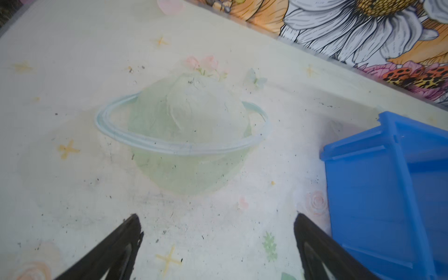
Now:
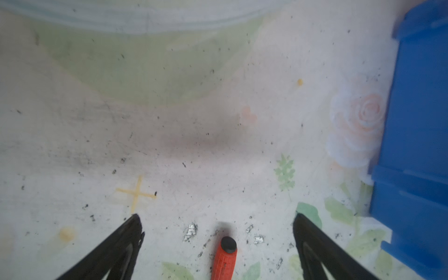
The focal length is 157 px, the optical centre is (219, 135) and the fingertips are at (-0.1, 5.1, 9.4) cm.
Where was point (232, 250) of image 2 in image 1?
out of view
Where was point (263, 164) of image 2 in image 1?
[254, 238]
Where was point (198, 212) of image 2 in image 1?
[210, 278]
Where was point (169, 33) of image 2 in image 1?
[201, 154]
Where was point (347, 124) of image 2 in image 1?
[305, 210]
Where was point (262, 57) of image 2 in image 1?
[250, 168]
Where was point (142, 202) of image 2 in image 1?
[171, 268]
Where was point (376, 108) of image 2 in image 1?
[321, 200]
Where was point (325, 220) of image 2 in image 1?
out of view
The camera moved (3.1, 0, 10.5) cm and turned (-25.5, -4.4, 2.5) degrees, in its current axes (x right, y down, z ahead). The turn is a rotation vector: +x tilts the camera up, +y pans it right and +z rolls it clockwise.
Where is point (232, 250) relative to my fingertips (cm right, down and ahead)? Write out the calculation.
Match in image 1: out of view, so can't triangulate
Estimated depth ≈ 13.7 cm
Right of the camera ≈ 1.2 cm
Down from the camera ≈ 9.4 cm
Offset = (right, down, depth) - fingertips = (1.2, 9.4, 13.7) - (-0.1, 5.1, 9.4) = (1.3, 4.3, 4.3) cm
Between the fingers? no
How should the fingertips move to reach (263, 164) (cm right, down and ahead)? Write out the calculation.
Match in image 1: (254, 238)
Lens distortion: small
Without the rotation = (254, 238) rotated by (25.5, 4.4, -2.5) degrees = (263, 156)
Parallax in y = 156 - 164 = -8 px, too small to triangulate
Estimated depth ≈ 15.3 cm
Right of the camera ≈ 4.3 cm
Down from the camera ≈ 2.6 cm
Offset = (right, down, depth) - fingertips = (4.3, 2.6, 15.3) - (-0.1, 5.1, 9.4) = (4.4, -2.5, 5.9) cm
Between the fingers? no
